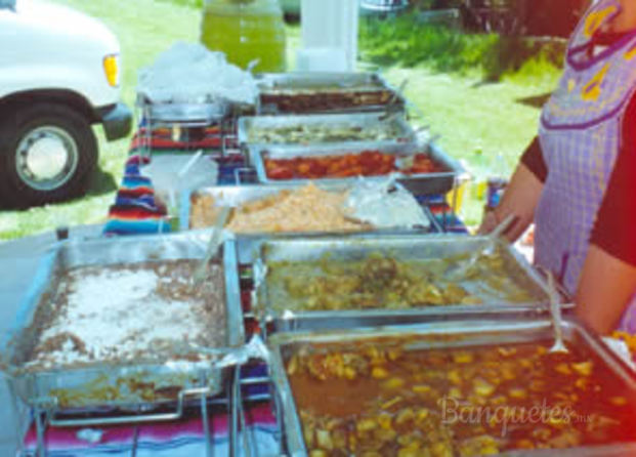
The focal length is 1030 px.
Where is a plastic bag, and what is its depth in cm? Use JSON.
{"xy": [196, 78], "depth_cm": 273.2}
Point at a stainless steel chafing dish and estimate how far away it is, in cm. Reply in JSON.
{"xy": [398, 252], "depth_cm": 195.8}
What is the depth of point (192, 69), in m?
2.771
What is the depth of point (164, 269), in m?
1.854
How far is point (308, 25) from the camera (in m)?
3.678
